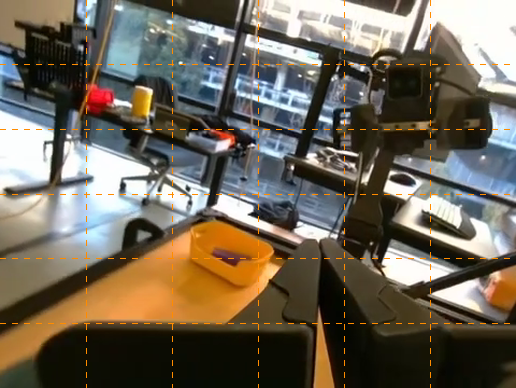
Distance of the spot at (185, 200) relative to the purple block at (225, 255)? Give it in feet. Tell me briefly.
roughly 9.7 feet
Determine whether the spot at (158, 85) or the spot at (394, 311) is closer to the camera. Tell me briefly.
Going with the spot at (394, 311).
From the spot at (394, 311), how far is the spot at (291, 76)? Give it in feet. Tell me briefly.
Looks like 12.0 feet.
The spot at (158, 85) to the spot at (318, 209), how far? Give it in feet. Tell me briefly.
Best guess: 6.3 feet.
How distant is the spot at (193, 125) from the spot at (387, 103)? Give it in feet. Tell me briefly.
Best guess: 6.0 feet.
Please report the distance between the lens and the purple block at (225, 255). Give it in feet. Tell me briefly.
I'd estimate 2.2 feet.
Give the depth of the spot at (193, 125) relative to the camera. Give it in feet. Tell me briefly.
7.2 feet from the camera.
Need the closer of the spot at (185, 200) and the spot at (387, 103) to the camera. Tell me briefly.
It's the spot at (387, 103).
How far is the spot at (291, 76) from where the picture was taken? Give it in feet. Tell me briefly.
Maybe 11.5 feet.
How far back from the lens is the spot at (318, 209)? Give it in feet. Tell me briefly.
About 11.3 feet.
